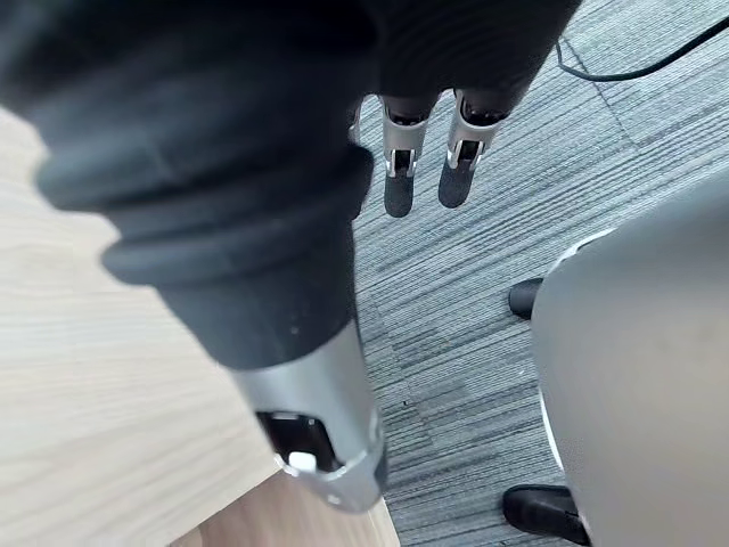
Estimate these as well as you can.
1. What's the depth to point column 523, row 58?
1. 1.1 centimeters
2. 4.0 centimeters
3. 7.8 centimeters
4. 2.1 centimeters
3.
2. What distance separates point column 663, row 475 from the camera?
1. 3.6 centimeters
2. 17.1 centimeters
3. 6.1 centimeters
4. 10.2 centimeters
4.
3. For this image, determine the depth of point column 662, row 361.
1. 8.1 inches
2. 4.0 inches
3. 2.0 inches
2.
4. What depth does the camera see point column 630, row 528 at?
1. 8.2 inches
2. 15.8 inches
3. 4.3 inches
3.
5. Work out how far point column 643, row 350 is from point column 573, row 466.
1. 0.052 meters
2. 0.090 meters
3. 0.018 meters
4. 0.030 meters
1.
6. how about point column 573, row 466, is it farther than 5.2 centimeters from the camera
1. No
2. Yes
2.
